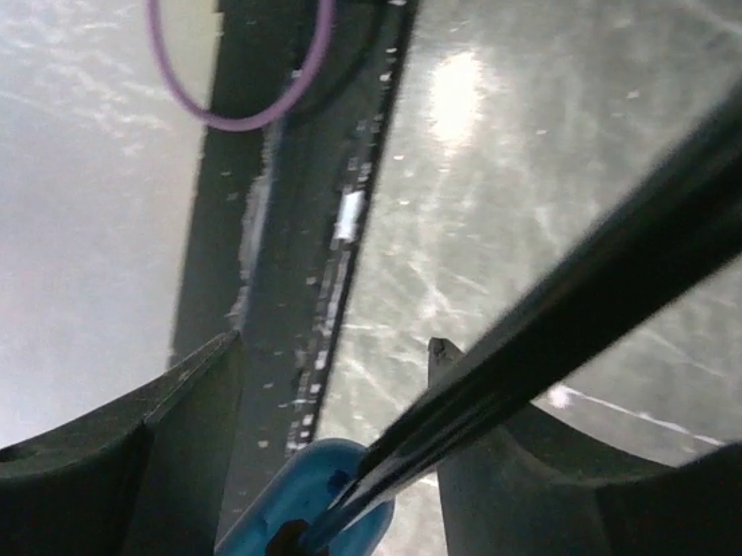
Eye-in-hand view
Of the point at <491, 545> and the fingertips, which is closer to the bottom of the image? The point at <491, 545>.
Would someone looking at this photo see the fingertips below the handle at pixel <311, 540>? No.
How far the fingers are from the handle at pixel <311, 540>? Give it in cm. 4.6 cm.
